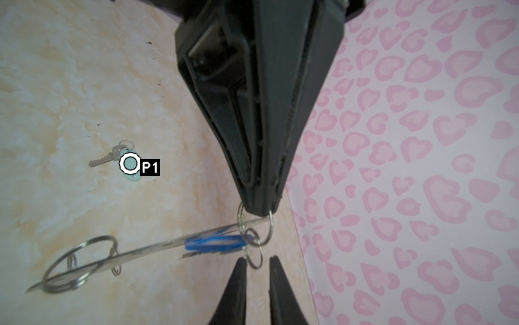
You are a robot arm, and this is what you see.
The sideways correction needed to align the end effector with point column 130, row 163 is 19.5cm left.
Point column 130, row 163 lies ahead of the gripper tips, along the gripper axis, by 18.2cm.
